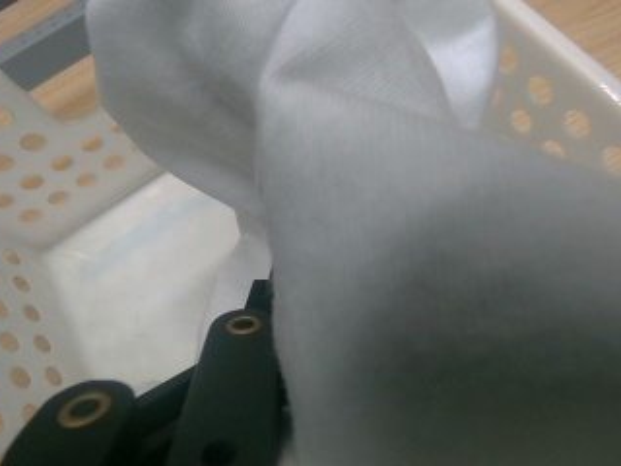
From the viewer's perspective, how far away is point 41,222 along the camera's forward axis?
7.79 inches

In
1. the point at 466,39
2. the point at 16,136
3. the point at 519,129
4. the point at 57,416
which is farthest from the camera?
the point at 16,136

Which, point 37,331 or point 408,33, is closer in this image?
point 408,33

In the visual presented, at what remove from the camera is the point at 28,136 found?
0.165 m

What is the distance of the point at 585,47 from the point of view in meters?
0.204

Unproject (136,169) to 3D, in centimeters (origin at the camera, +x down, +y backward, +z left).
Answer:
(-3.0, -20.5, 8.4)

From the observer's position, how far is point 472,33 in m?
0.084

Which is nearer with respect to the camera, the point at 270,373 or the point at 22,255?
the point at 270,373

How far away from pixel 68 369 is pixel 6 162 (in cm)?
8.7

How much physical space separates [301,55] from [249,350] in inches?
2.02

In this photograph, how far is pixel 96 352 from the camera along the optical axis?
0.619 ft

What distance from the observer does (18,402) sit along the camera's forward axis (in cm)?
14.6

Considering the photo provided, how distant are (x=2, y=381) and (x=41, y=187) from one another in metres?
0.081

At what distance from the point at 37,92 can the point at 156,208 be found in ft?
0.228

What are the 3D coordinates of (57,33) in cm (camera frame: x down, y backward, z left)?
(-6.8, -14.5, 8.6)

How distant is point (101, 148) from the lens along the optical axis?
186 millimetres

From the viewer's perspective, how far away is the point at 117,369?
0.184m
